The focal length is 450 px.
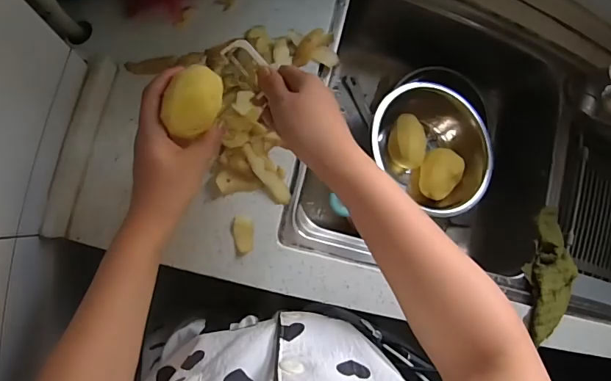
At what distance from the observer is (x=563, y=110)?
64.9 centimetres

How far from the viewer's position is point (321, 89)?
0.39 metres

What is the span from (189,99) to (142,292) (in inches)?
6.64

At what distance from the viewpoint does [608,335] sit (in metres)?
0.62

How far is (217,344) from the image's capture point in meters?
0.35

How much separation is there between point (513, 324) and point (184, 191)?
11.30 inches

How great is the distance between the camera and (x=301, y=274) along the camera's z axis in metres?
0.55

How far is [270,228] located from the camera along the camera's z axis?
0.55m

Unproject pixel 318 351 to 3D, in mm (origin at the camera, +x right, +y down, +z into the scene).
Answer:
(11, 119, 320)

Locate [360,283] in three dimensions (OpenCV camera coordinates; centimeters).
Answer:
(7.0, 11.7, 55.7)

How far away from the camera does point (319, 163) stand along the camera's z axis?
0.35 m

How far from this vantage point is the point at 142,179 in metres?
0.37

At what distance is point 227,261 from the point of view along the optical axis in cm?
53.9

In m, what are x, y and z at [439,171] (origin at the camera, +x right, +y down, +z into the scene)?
(0.217, -0.033, 0.712)
